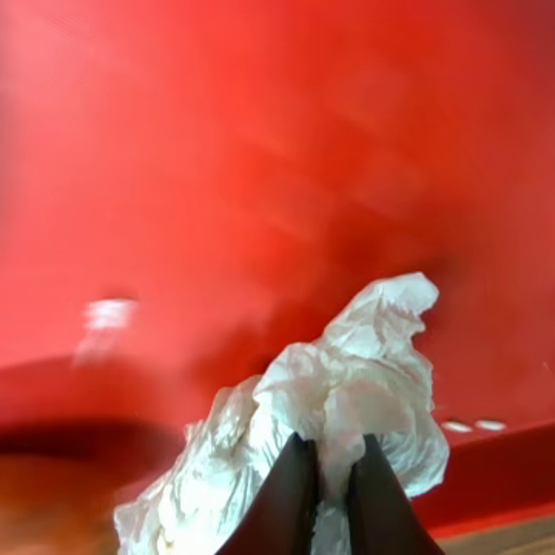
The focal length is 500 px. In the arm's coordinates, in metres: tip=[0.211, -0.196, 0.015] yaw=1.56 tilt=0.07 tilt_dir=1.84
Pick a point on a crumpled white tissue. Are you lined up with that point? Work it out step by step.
Crumpled white tissue: at (336, 384)
Where the gripper would land: (326, 381)
Offset right in the picture ≈ 0.001 m
Offset up in the picture ≈ 0.014 m
Picture right, in the arm's axes = (cos(yaw), sin(yaw)) = (cos(1.56), sin(1.56)) = (0.011, 1.000)
Picture up, in the arm's axes = (-sin(yaw), cos(yaw)) = (-1.000, 0.011)
Move = offset right * picture right + offset up * picture up = 0.001 * (0.011, 1.000) + 0.014 * (-1.000, 0.011) = (-0.014, 0.001) m
Goal = tip + move = (0.211, -0.196) + (-0.014, 0.001) = (0.197, -0.195) m
Distance to move = sqrt((-0.014)^2 + 0.001^2) = 0.014 m
Lined up (within 0.02 m)? 0.014 < 0.02, so yes
